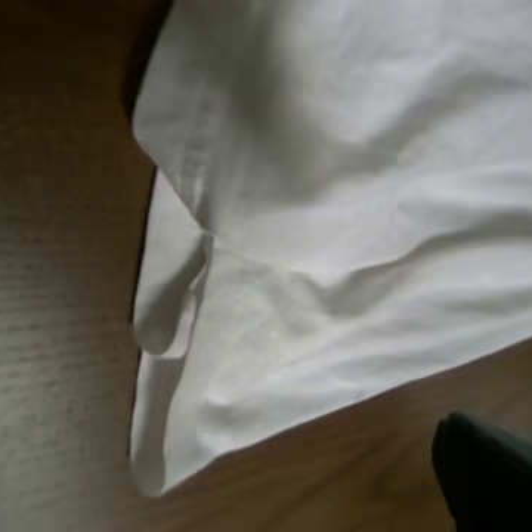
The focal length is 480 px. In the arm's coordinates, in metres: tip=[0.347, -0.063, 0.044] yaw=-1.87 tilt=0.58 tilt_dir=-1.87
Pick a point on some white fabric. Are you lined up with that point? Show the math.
White fabric: pixel (413, 149)
Going straight down, the gripper lands at: (100, 309)
Offset right in the picture ≈ 0.126 m
Offset up in the picture ≈ 0.034 m
Picture right, in the arm's axes = (cos(yaw), sin(yaw)) = (cos(-1.87), sin(-1.87)) = (-0.295, -0.956)
Picture up, in the arm's axes = (-sin(yaw), cos(yaw)) = (0.956, -0.295)
Move = offset right * picture right + offset up * picture up = 0.126 * (-0.295, -0.956) + 0.034 * (0.956, -0.295) = (-0.005, -0.130) m
Target = tip + move = (0.347, -0.063) + (-0.005, -0.130) = (0.342, -0.193) m
Distance to move = sqrt((-0.005)^2 + (-0.130)^2) = 0.130 m
Lined up (within 0.02 m)? 0.130 >= 0.02, so no
